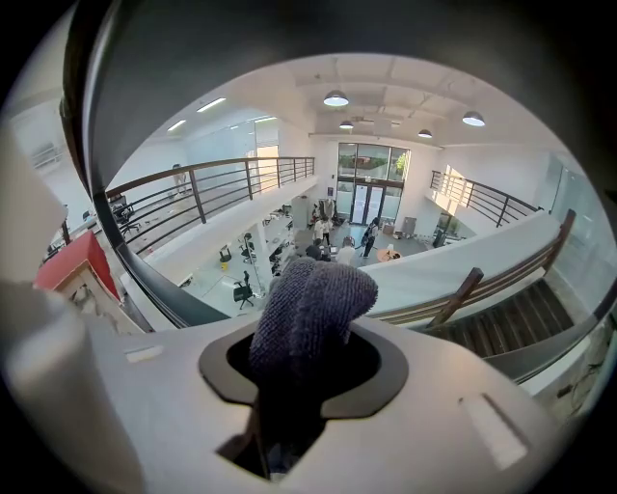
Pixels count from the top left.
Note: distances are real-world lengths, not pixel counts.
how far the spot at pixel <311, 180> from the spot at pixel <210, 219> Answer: 508.8 cm.
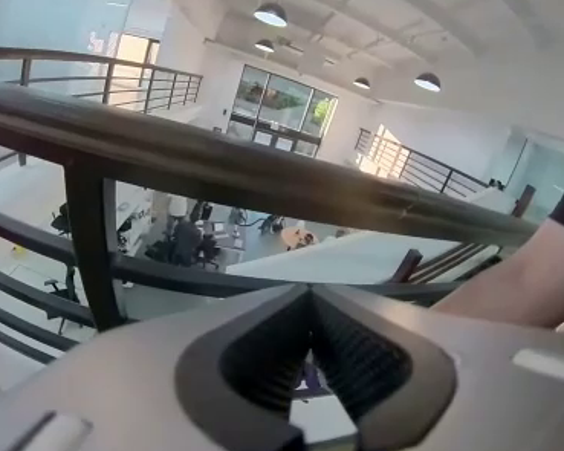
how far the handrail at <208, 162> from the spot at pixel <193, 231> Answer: 402.1 cm.
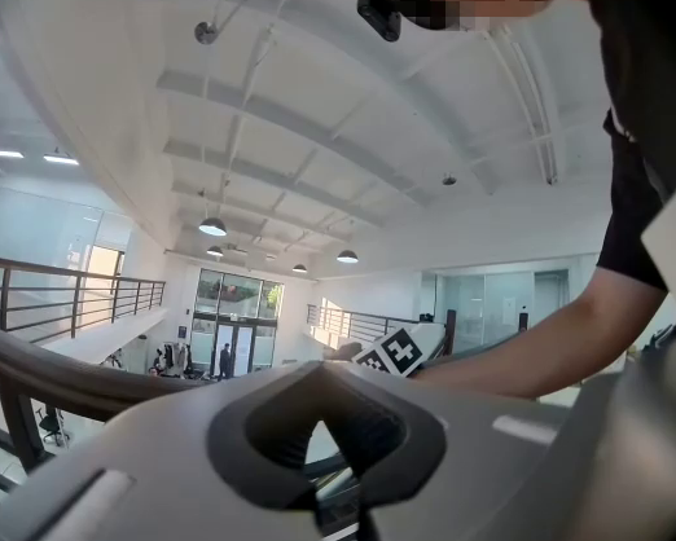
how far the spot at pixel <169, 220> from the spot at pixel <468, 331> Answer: 883.0 cm.
